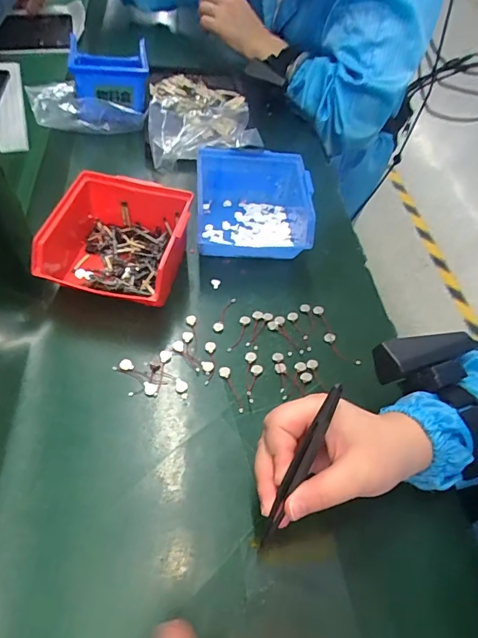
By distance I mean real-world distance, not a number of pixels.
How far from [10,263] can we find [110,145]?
30.8 cm

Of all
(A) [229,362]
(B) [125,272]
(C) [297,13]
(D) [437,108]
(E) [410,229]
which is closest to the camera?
(A) [229,362]

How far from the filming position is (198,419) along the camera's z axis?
345 millimetres

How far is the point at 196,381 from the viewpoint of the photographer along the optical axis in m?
0.37

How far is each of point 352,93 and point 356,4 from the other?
0.313 ft

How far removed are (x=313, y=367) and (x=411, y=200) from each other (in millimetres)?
1413

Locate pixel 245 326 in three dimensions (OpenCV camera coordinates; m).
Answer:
(0.006, 0.009, 0.416)

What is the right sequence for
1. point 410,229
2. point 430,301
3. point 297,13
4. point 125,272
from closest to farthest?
point 125,272 < point 297,13 < point 430,301 < point 410,229

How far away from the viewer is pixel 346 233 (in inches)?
20.52

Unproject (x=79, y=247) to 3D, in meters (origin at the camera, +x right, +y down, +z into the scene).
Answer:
(-0.172, -0.076, 0.449)

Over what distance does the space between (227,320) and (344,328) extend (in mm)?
118

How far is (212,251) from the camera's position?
1.534 ft

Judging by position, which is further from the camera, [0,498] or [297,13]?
[297,13]

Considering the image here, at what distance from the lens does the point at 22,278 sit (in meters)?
0.37

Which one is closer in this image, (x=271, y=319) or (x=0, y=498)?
(x=0, y=498)

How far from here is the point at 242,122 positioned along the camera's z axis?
61.9 cm

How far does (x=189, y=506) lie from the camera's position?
0.993 ft

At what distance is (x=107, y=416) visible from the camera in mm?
335

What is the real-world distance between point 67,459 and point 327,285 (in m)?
0.31

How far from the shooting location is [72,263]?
0.44 meters

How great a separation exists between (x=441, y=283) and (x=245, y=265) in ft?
3.56

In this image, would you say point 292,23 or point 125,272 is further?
point 292,23

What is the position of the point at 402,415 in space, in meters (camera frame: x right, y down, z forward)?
(0.115, 0.070, 0.300)
